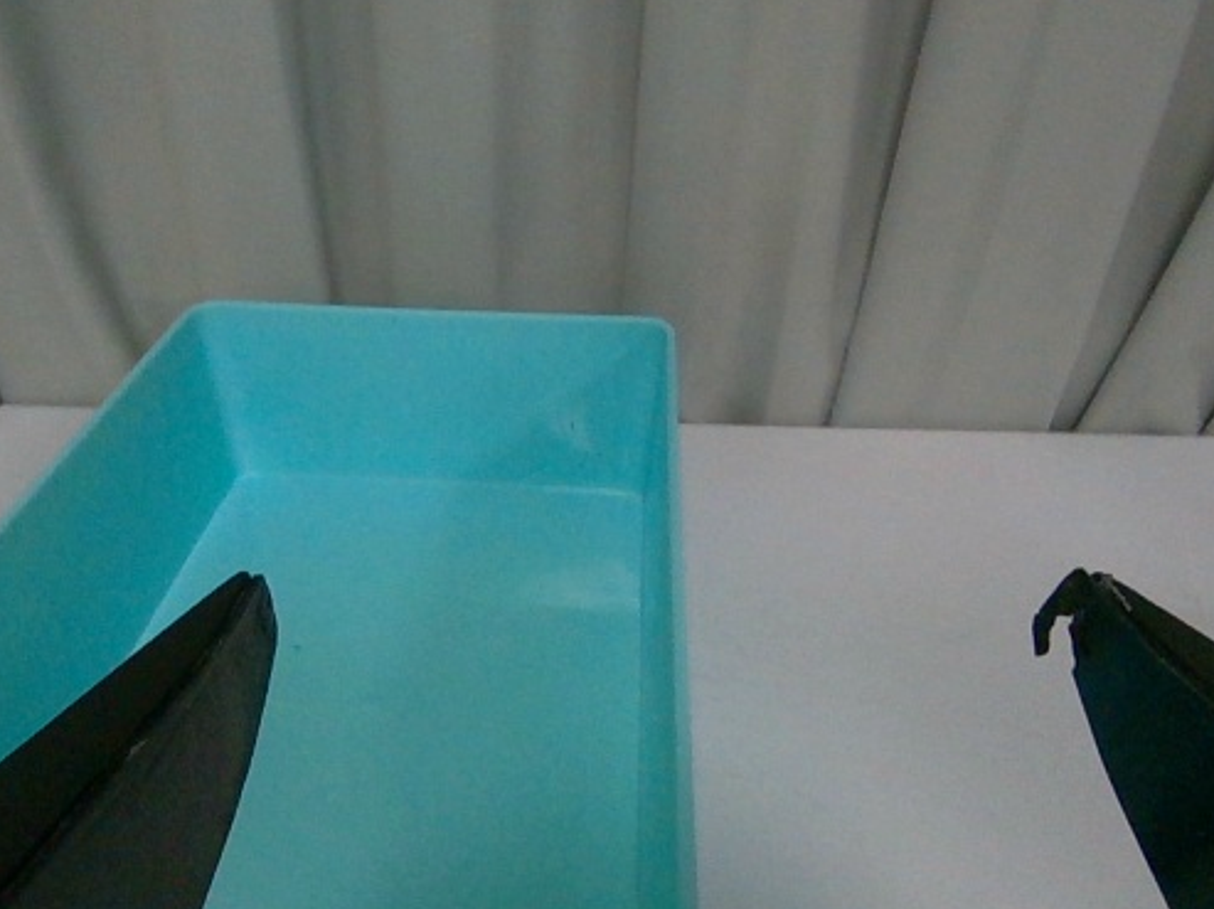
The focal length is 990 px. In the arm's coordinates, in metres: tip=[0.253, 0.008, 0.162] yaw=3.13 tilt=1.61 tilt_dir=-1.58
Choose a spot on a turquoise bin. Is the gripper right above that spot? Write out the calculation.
Turquoise bin: pixel (446, 585)
Spot straight below the gripper: below the image
Offset right in the image ≈ -0.059 m
Offset up in the image ≈ 0.284 m
Image right, in the arm's axes = (cos(yaw), sin(yaw)) = (cos(3.13), sin(3.13)) = (-1.000, 0.012)
Image up, in the arm's axes = (-sin(yaw), cos(yaw)) = (-0.012, -1.000)
Move = offset right × image right + offset up × image up = -0.059 × (-1.000, 0.012) + 0.284 × (-0.012, -1.000) = (0.056, -0.285) m
Target = tip + move = (0.253, 0.008) + (0.056, -0.285) = (0.309, -0.277) m
Distance to move = √(0.056² + (-0.285)²) = 0.290 m
Lined up (within 0.02 m)? 0.290 ≥ 0.02, so no
